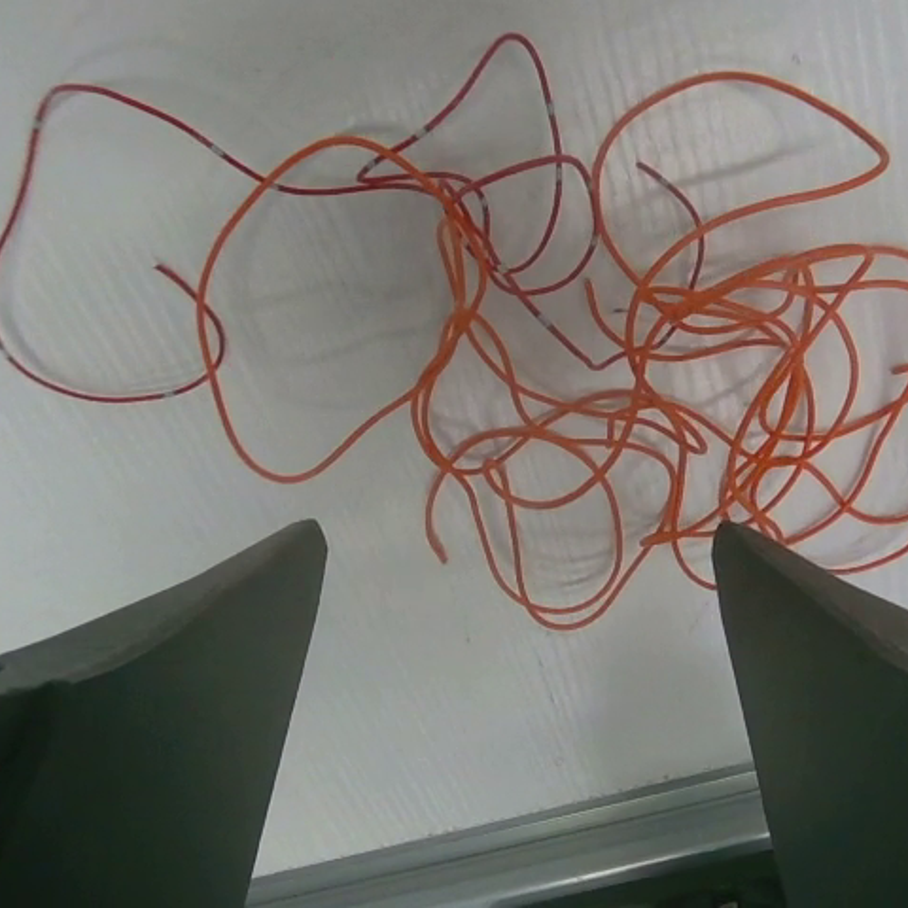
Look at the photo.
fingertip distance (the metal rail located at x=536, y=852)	21 cm
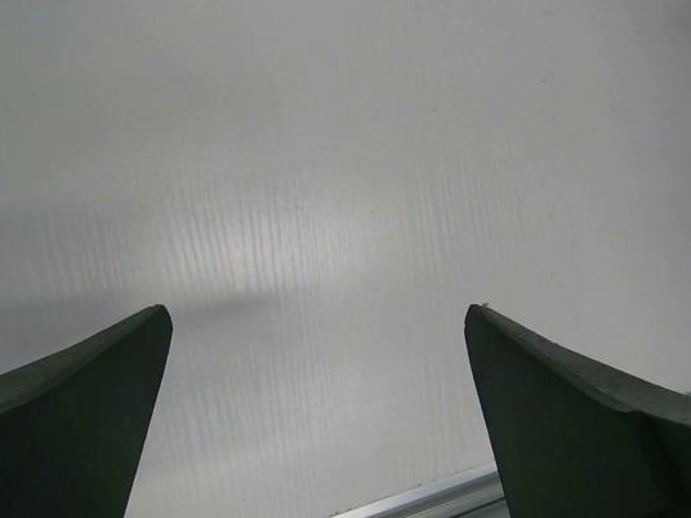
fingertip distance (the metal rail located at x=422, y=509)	19 cm
